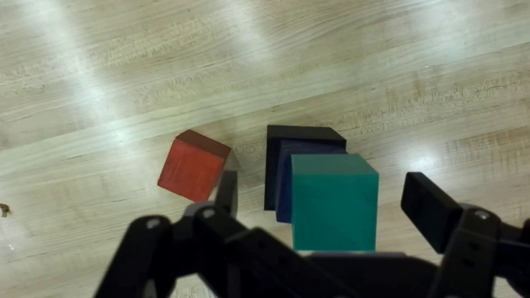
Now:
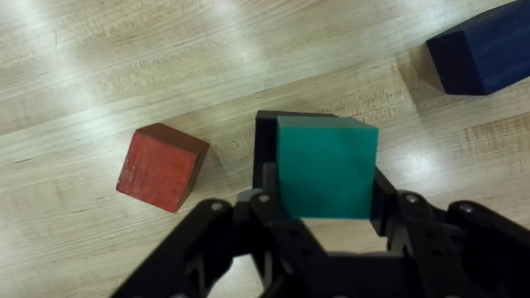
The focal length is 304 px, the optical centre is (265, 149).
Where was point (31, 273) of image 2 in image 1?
[78, 250]
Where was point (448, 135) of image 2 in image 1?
[432, 147]
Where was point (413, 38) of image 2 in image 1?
[404, 65]
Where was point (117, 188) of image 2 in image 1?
[158, 184]
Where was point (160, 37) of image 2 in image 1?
[193, 59]
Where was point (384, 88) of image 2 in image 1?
[379, 106]
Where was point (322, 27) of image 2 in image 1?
[329, 54]
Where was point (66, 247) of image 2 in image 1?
[108, 230]
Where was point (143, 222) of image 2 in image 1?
[172, 211]
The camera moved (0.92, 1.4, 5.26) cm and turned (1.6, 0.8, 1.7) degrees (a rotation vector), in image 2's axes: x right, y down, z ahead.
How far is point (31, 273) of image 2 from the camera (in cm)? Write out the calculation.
Match in image 1: (78, 250)
Lens distortion: small
Corrected for the turn = (78, 250) rotated by (-1.6, -0.8, -1.7) degrees = (73, 266)
Shift in x = 73 - 31 = 42 px
Pixels from centre = 73 - 265 = -192 px
Depth = (focal length * move right - pixels from centre * move ahead) / shift = (304 * 0.92 - (-192) * 5.26) / 42 = (279.68 - (-1009.92)) / 42 = 1289.6 / 42 = 30.7 cm
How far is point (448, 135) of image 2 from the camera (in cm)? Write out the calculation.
Match in image 1: (432, 147)
Lens distortion: small
Corrected for the turn = (432, 147) rotated by (-1.6, -0.8, -1.7) degrees = (427, 151)
Shift in x = 427 - 448 = -21 px
Pixels from centre = 427 - 265 = 162 px
Depth = (focal length * move right - pixels from centre * move ahead) / shift = (304 * 0.92 - 162 * 5.26) / (-21) = (279.68 - 852.12) / (-21) = -572.44 / (-21) = 27.3 cm
